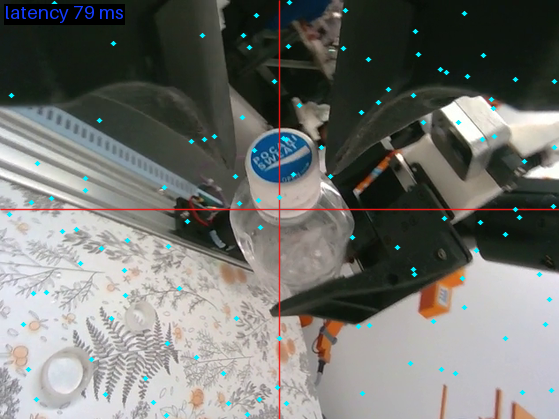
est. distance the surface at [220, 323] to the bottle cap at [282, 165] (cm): 44
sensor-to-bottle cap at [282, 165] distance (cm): 13
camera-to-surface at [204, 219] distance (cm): 58
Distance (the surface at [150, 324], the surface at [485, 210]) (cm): 37
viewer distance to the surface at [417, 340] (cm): 67
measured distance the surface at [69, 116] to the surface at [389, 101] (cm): 49
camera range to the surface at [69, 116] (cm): 45
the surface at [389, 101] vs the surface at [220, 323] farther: surface at [220, 323]
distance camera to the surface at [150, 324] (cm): 41
